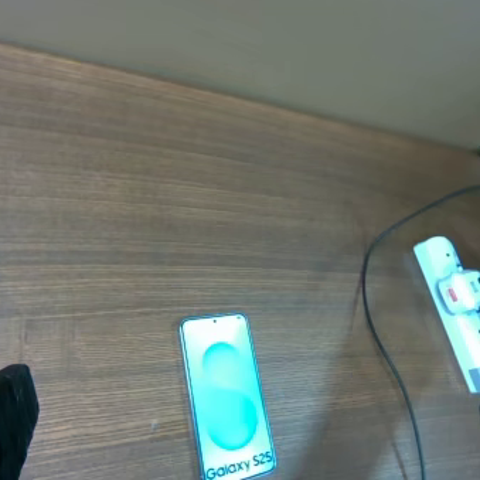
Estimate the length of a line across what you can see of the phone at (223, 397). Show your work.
True size ~ 7.0 cm
Edge pixels: (189, 402), (261, 392)
Apparent size = sqrt((261 - 189)**2 + (402 - 392)**2) = 73 px
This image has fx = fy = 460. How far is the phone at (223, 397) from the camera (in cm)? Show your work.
Depth = focal length * true size / apparent size = 460 * 7.0 / 73 = 44.1 cm
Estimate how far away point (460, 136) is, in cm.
77.5
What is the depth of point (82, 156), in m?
0.46
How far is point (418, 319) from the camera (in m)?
0.59
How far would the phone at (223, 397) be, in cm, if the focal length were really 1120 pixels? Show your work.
Depth = focal length * true size / apparent size = 1120 * 7.0 / 73 = 107.4 cm
